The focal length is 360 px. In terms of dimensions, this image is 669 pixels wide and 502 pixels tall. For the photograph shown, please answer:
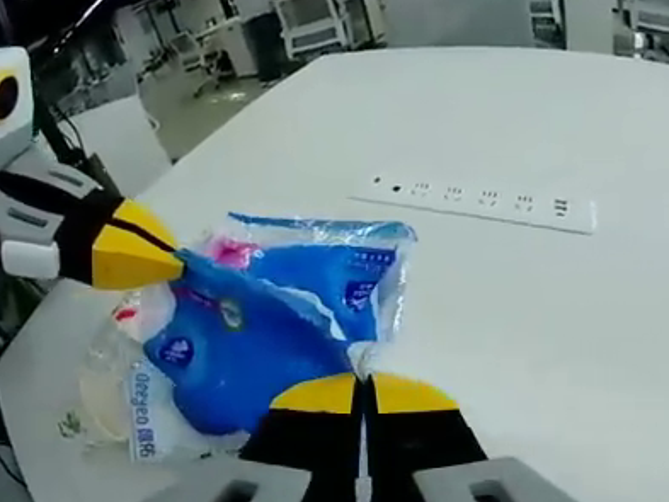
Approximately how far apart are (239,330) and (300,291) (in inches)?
1.52

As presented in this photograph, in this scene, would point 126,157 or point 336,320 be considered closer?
point 336,320

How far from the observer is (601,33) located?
1.746 metres

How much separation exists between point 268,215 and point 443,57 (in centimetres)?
59.0

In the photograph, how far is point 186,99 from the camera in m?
4.090

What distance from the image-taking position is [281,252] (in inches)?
7.19

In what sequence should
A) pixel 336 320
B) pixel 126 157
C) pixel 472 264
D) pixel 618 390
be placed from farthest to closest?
1. pixel 126 157
2. pixel 472 264
3. pixel 618 390
4. pixel 336 320

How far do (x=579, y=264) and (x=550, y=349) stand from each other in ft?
0.306

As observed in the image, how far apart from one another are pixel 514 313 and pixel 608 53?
2.913m

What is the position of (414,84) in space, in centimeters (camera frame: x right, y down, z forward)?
(15.7, -32.8, 64.2)

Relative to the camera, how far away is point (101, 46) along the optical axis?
385.4 cm

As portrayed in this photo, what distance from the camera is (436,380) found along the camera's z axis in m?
0.255

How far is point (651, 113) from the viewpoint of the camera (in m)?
0.375

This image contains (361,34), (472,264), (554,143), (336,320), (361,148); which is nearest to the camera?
(336,320)

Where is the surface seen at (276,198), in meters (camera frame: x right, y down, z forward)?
(-0.080, -0.072, 0.489)

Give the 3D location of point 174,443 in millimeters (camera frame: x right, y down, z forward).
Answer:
(-142, 173, 263)

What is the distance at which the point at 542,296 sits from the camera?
0.269 metres

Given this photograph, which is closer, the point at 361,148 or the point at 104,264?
the point at 104,264

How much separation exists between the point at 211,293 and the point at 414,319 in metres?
0.184

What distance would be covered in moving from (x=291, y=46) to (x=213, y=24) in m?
2.369

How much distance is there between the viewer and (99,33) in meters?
3.756

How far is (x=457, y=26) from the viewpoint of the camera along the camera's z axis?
2.637ft

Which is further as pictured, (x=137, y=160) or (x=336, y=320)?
(x=137, y=160)
